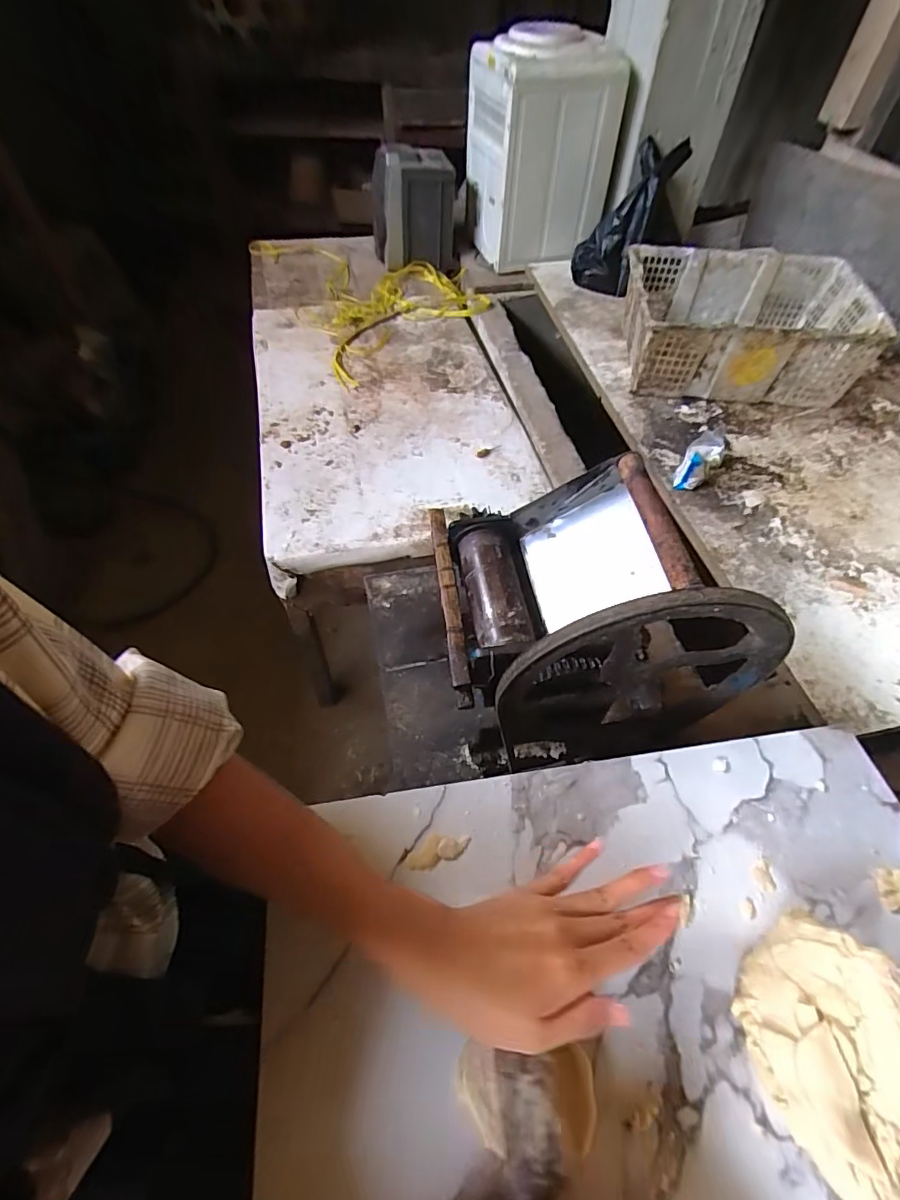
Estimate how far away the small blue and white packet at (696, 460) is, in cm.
95.1
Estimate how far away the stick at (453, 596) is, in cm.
53.7
